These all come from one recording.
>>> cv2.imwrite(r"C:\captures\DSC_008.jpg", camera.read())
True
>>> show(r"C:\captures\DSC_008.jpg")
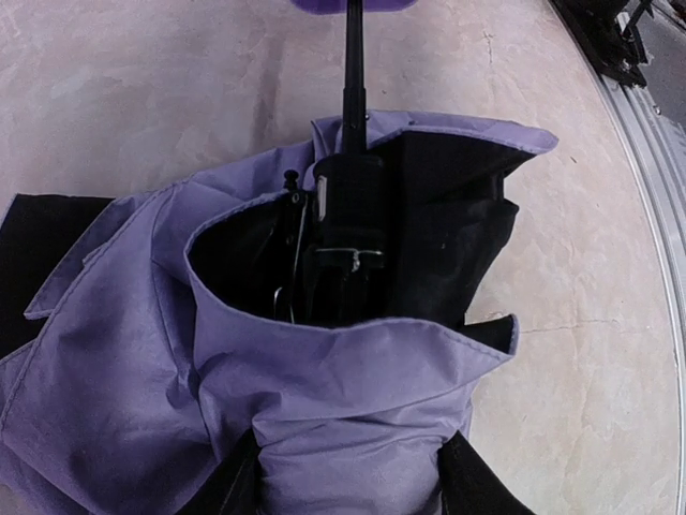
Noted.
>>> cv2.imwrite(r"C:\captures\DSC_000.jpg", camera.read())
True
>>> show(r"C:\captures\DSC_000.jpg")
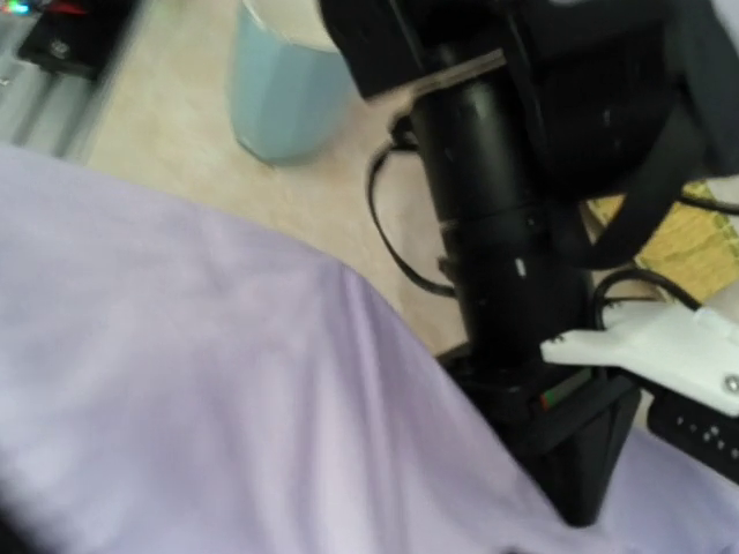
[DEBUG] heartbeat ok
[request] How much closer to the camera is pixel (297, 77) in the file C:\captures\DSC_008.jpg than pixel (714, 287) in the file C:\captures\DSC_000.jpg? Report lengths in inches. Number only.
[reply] 11.4
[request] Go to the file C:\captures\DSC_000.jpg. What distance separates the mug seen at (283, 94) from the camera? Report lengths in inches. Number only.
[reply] 13.2
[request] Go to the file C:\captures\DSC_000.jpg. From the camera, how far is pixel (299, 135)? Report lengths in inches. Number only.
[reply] 14.5
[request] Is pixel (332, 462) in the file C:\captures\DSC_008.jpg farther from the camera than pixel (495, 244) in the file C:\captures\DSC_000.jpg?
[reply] No
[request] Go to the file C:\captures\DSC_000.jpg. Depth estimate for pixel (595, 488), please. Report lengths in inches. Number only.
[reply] 9.3
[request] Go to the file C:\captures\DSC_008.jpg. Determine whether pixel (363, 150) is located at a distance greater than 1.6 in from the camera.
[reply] Yes
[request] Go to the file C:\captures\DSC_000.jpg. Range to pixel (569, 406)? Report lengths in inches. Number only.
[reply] 8.1
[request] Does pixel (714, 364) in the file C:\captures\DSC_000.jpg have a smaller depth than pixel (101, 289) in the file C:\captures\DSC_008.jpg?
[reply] No
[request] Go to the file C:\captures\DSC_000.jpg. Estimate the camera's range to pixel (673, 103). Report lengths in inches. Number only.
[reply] 5.7
